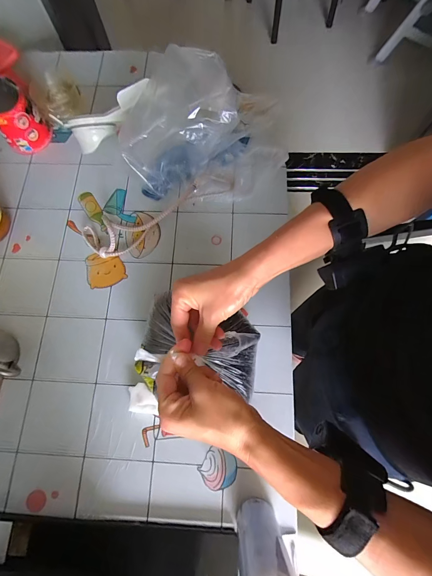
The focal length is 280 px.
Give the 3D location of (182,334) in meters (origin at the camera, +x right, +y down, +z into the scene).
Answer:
(-0.037, 0.052, 0.314)

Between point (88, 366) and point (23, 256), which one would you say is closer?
point (88, 366)

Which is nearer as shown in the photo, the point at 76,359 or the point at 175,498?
the point at 175,498

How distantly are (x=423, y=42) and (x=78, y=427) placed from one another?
2395 millimetres

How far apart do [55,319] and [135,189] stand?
267 mm

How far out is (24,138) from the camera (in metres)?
0.531

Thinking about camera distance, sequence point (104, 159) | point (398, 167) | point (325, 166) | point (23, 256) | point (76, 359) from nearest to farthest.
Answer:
point (398, 167) → point (76, 359) → point (23, 256) → point (104, 159) → point (325, 166)

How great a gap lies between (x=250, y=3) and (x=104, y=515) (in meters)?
2.706

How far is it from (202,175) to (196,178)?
11 millimetres

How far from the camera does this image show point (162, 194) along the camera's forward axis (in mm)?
500

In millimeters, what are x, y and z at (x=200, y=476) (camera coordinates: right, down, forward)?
(-22, 263, 394)

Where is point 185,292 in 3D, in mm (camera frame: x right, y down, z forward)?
(-32, 5, 300)

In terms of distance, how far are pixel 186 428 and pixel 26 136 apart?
0.591m

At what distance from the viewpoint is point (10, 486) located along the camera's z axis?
39.7 cm

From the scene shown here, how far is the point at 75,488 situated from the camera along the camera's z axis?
0.393m

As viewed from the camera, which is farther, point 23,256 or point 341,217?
point 23,256

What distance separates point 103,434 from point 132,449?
4.9 cm

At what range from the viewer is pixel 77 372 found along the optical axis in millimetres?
440

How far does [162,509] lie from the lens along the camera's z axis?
384mm

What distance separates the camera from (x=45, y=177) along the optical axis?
0.554m

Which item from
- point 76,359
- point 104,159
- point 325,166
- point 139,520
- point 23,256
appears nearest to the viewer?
point 139,520

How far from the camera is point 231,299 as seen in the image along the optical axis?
29.0 centimetres

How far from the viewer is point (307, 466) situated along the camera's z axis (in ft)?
0.787
